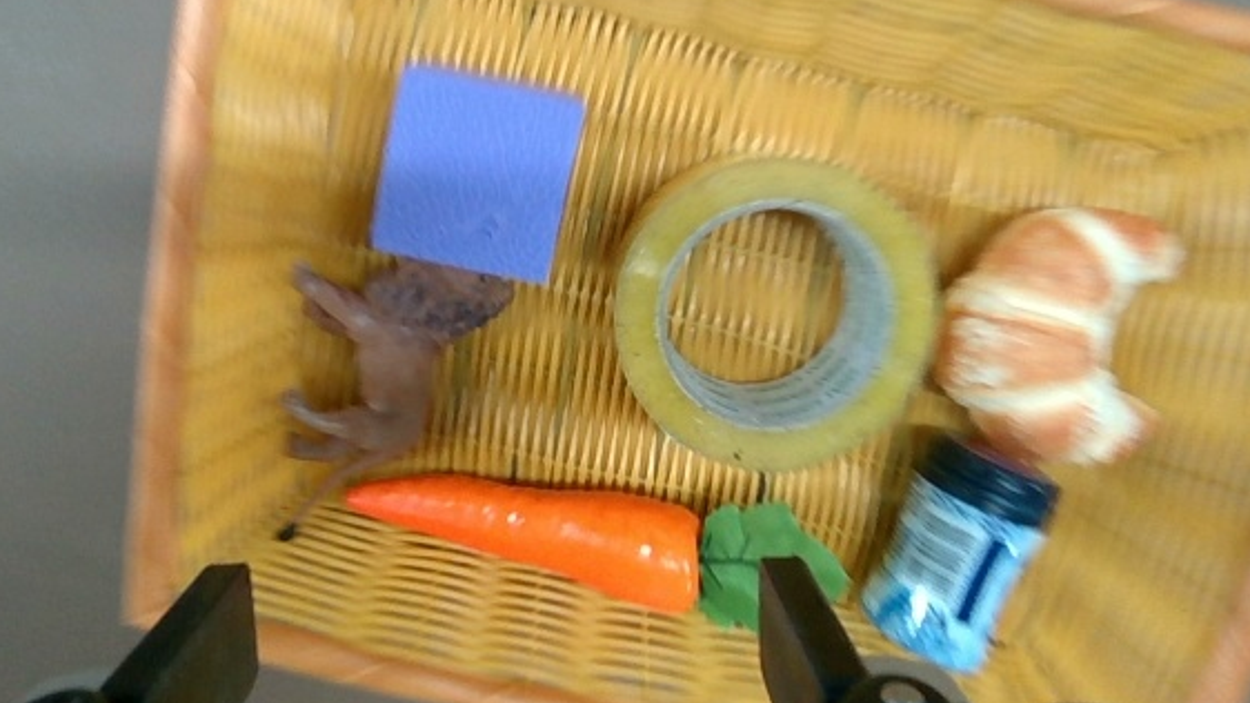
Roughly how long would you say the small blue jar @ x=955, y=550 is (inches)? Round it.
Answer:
approximately 3 inches
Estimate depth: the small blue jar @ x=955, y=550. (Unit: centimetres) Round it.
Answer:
approximately 31 centimetres
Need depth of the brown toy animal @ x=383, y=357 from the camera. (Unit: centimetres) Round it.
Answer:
approximately 32 centimetres
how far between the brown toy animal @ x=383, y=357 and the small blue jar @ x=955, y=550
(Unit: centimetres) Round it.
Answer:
approximately 22 centimetres
